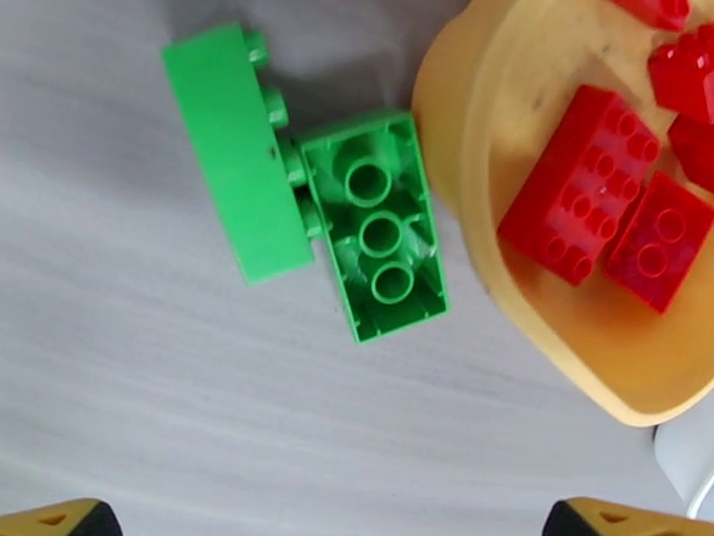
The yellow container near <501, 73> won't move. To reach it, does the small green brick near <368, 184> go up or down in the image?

up

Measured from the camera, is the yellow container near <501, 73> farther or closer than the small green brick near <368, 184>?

closer

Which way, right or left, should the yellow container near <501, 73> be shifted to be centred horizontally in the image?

left

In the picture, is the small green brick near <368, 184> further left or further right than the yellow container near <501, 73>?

left

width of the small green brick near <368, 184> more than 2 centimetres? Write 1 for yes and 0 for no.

1

